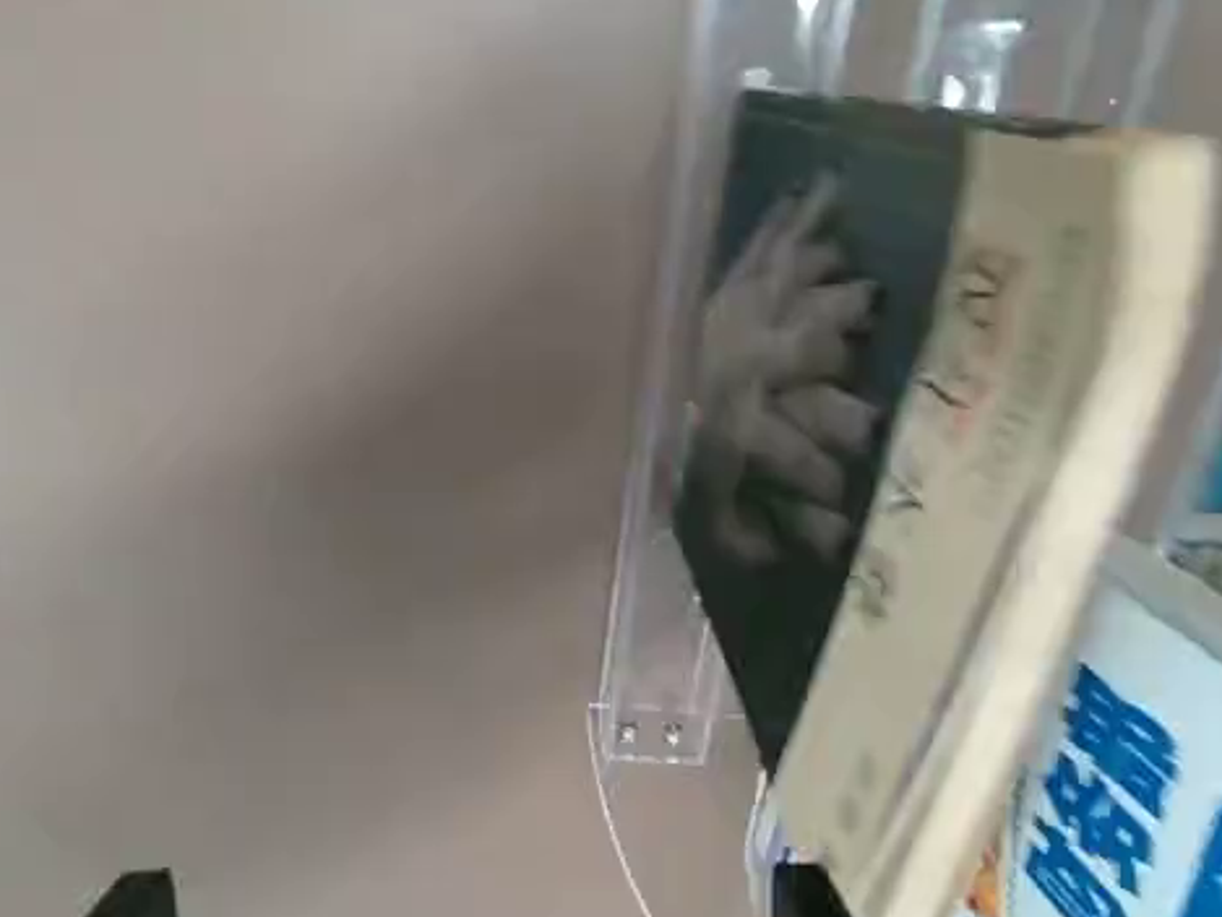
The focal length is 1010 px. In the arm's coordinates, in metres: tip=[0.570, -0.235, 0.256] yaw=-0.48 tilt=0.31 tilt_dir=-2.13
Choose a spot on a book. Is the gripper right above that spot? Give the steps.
Book: at (944, 316)
Where the gripper would land: (535, 392)
Offset right in the picture ≈ 0.088 m
Offset up in the picture ≈ 0.067 m
Picture right, in the arm's axes = (cos(yaw), sin(yaw)) = (cos(-0.48), sin(-0.48)) = (0.887, -0.462)
Picture up, in the arm's axes = (-sin(yaw), cos(yaw)) = (0.462, 0.887)
Move = offset right · picture right + offset up · picture up = 0.088 · (0.887, -0.462) + 0.067 · (0.462, 0.887) = (0.109, 0.019) m
New position = tip + move = (0.570, -0.235) + (0.109, 0.019) = (0.679, -0.216) m
Length of the move = √(0.109² + 0.019²) = 0.111 m
Lined up (within 0.02 m)? 0.111 ≥ 0.02, so no
